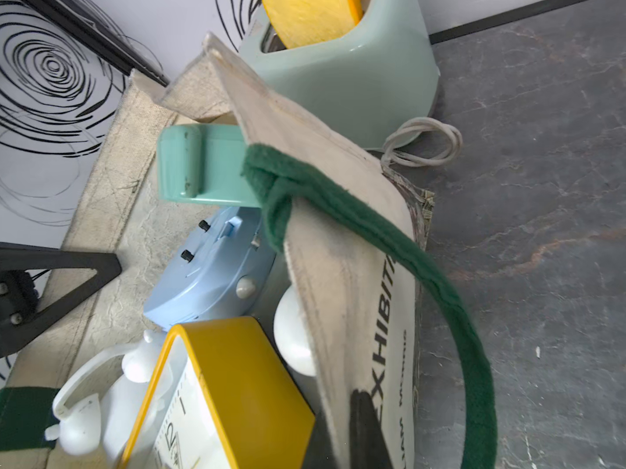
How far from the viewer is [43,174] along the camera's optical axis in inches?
25.64

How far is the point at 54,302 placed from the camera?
0.232 metres

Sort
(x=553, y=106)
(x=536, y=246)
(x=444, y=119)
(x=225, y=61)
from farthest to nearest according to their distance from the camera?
1. (x=444, y=119)
2. (x=553, y=106)
3. (x=536, y=246)
4. (x=225, y=61)

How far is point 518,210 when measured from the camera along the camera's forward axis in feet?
0.968

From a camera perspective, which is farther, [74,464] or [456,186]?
[456,186]

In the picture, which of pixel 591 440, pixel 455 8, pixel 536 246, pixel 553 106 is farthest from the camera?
pixel 455 8

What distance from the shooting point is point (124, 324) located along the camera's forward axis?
0.248m

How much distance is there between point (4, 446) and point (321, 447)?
25.9 centimetres

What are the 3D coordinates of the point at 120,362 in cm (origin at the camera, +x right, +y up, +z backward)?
(-14.3, -9.1, -23.7)

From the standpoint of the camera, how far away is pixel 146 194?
0.801 feet

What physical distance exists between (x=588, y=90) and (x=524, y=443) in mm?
340

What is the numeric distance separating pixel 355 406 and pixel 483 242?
0.294 meters

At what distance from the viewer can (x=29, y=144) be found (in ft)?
2.086

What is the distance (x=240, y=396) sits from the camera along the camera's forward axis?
14.1cm

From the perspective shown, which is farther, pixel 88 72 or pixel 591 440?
pixel 88 72

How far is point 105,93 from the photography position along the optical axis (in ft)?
2.378

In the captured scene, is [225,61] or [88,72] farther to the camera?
[88,72]

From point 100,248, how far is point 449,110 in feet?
1.336

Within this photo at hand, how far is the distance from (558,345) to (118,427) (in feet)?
1.181

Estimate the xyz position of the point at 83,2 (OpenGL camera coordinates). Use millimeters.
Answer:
(-454, 434, -654)

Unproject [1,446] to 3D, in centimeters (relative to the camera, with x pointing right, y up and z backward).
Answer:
(-19.9, -12.8, -21.1)

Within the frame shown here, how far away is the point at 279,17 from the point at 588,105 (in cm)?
34.3

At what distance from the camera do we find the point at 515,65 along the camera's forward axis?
1.130 ft
